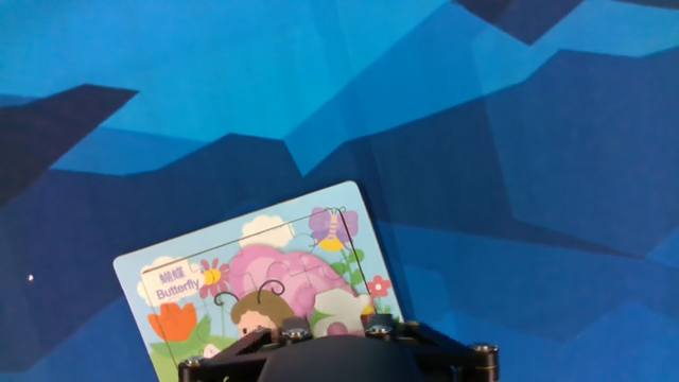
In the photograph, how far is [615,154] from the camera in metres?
0.271

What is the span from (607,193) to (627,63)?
0.239 feet

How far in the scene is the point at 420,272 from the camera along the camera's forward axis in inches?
11.03

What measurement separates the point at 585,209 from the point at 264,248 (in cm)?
18.5

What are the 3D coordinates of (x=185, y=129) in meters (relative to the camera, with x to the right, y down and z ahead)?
(-0.090, -0.039, 0.271)

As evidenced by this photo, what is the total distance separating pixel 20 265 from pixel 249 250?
0.135 m

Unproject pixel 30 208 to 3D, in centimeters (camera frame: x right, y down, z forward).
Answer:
(-18.0, 0.6, 27.6)

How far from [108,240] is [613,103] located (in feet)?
0.974

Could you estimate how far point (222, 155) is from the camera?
0.273m

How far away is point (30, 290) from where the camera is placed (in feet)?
0.920

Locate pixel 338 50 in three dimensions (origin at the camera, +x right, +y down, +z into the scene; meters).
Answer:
(-0.003, -0.082, 0.266)

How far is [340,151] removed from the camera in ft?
0.893

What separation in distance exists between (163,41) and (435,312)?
0.218m

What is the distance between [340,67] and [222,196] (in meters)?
0.099

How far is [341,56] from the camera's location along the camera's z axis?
10.49 inches

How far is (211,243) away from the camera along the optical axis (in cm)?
27.4

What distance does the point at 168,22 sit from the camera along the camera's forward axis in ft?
0.869

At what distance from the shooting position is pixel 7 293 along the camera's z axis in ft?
0.921
